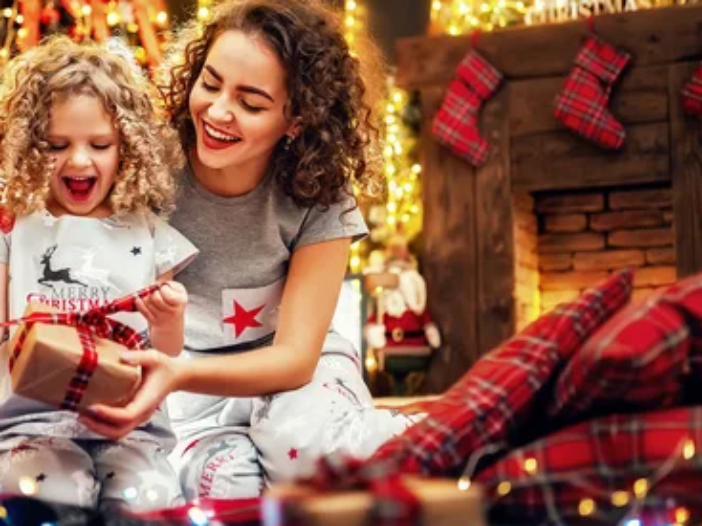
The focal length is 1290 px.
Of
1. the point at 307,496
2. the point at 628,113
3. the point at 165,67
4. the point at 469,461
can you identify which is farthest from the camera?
the point at 628,113

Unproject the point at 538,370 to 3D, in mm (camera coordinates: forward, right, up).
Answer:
(1584, 225, -129)

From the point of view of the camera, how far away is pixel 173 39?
8.95 feet

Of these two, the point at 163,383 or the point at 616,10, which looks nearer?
the point at 163,383

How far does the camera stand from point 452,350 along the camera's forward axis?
15.6 ft

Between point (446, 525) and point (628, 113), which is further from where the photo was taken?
point (628, 113)

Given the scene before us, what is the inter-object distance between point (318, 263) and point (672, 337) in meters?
0.85

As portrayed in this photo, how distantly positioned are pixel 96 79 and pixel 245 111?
0.83ft

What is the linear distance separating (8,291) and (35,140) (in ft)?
0.82

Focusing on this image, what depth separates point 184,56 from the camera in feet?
7.80

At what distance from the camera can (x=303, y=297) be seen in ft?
7.12

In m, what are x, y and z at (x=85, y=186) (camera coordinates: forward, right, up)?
(2.04, -0.42, 0.12)

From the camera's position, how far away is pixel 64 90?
6.75ft

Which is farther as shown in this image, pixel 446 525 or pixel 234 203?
pixel 234 203

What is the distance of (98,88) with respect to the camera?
2.07 meters

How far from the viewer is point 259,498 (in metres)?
1.96

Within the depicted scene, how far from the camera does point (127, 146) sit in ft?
6.75

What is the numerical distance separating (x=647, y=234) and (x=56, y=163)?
3.22 metres

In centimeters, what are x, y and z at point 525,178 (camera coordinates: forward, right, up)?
(475, 63, 31)

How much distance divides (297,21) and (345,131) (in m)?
0.21

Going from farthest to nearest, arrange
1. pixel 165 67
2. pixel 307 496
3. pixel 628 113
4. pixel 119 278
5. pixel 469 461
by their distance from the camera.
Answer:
pixel 628 113
pixel 165 67
pixel 119 278
pixel 469 461
pixel 307 496

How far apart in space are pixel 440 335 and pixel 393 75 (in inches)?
41.3

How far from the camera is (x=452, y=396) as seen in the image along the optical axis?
1606 millimetres
